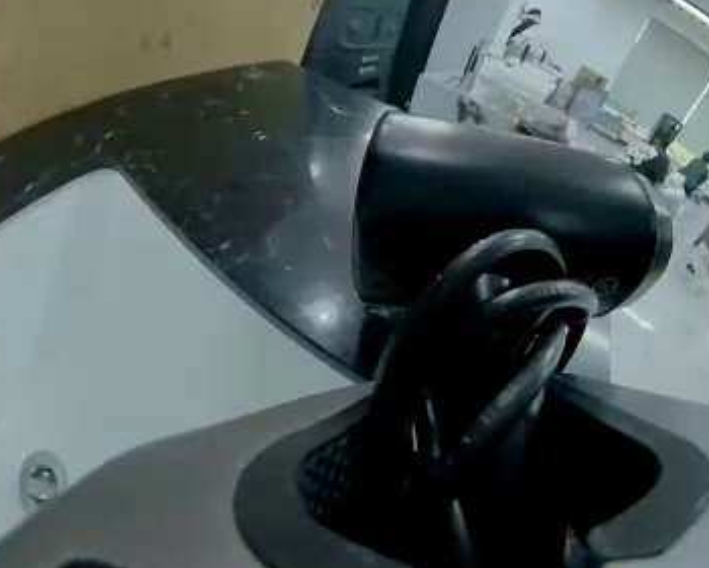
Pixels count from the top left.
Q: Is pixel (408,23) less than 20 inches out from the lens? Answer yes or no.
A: No.
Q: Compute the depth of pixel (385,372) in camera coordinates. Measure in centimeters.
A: 8.6 centimeters.
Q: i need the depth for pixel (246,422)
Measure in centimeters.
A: 9.4 centimeters.
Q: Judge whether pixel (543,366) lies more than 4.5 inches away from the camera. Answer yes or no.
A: No.
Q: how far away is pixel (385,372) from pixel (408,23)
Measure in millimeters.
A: 1377 millimeters.
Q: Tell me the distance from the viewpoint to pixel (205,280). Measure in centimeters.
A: 15.9 centimeters.
